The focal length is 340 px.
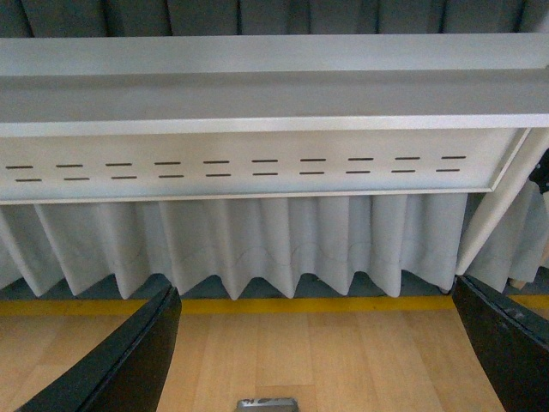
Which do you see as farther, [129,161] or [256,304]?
[256,304]

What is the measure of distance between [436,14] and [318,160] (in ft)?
0.991

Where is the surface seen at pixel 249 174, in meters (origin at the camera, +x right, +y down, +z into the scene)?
(-0.047, -0.065, 0.629)

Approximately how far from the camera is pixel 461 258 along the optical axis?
710mm

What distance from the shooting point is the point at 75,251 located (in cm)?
74.1

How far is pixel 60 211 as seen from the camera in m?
0.687

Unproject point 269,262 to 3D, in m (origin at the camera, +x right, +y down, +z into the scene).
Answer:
(-0.011, 0.118, 0.774)

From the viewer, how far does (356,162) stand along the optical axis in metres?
0.620

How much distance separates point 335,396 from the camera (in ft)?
2.145

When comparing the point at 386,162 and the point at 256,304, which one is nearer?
the point at 386,162

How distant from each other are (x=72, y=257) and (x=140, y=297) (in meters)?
0.207

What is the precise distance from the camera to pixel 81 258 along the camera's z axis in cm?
75.5

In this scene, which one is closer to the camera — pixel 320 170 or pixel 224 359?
pixel 320 170

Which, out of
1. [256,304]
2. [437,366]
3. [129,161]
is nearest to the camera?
[129,161]

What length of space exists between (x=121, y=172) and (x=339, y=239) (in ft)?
1.469

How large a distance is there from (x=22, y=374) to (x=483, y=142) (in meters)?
1.018

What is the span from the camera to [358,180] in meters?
0.656

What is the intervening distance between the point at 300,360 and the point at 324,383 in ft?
0.235

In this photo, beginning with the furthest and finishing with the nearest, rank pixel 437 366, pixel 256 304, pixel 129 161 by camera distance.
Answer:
pixel 256 304
pixel 437 366
pixel 129 161

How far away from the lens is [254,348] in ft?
2.503

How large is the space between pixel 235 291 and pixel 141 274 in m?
0.227

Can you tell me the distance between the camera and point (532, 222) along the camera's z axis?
725 millimetres

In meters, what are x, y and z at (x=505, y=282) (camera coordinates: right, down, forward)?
(0.552, 0.174, 0.809)
